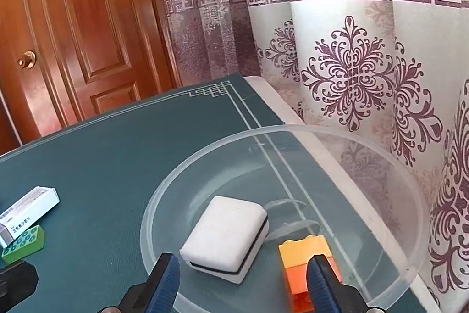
(1) If this photo were rotated 180 degrees, would the green studded brick near x=23, y=242 end up right of centre?
Solution: Yes
(2) For someone facing the lens head-on, which arm, left or right, could reach the green studded brick near x=23, y=242 without crossing their body?
Solution: Right
